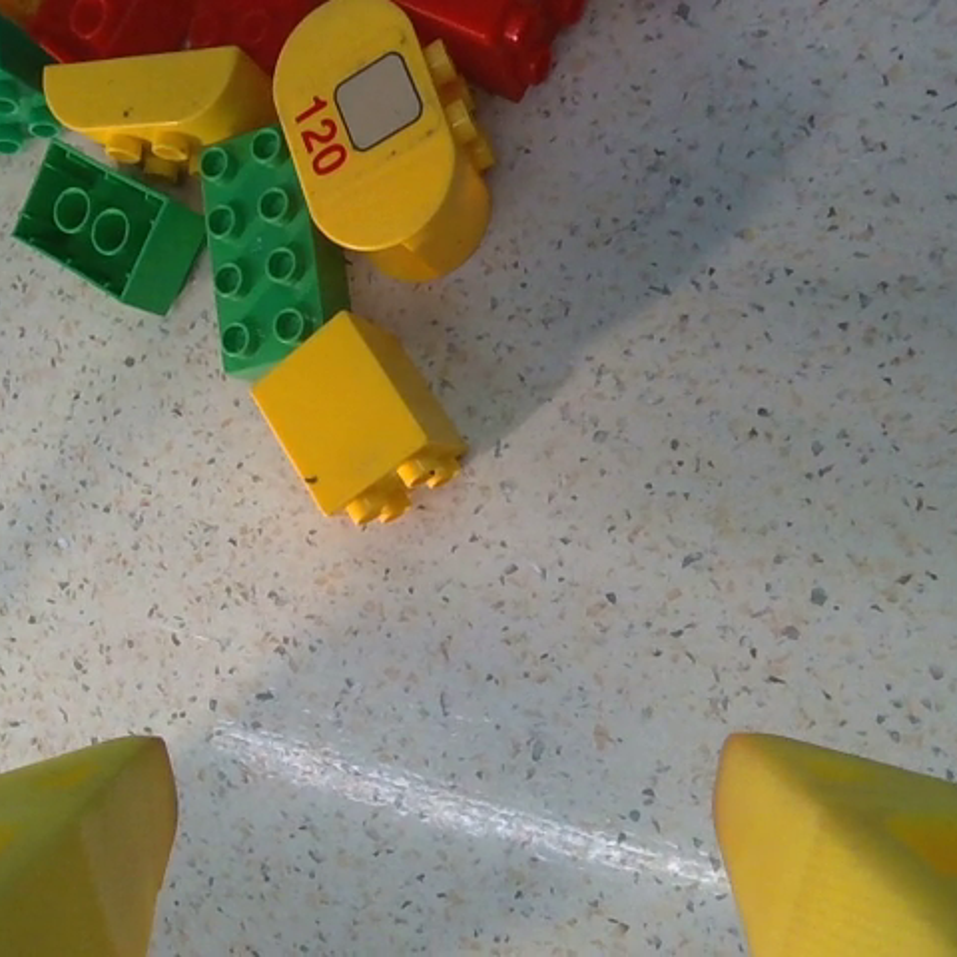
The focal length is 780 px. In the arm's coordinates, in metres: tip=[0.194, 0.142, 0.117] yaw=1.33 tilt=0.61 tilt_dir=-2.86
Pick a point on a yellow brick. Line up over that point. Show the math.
Yellow brick: at (361, 415)
Where the gripper would land: (584, 646)
Offset right in the picture ≈ -0.045 m
Offset up in the picture ≈ 0.056 m
Picture right, in the arm's axes = (cos(yaw), sin(yaw)) = (cos(1.33), sin(1.33)) = (0.238, 0.971)
Picture up, in the arm's axes = (-sin(yaw), cos(yaw)) = (-0.971, 0.238)
Move = offset right × picture right + offset up × picture up = -0.045 × (0.238, 0.971) + 0.056 × (-0.971, 0.238) = (-0.065, -0.030) m
Goal = tip + move = (0.194, 0.142) + (-0.065, -0.030) = (0.129, 0.112) m
Length of the move = √((-0.065)² + (-0.030)²) = 0.072 m
Already lined up (within 0.02 m)? 0.072 ≥ 0.02, so no
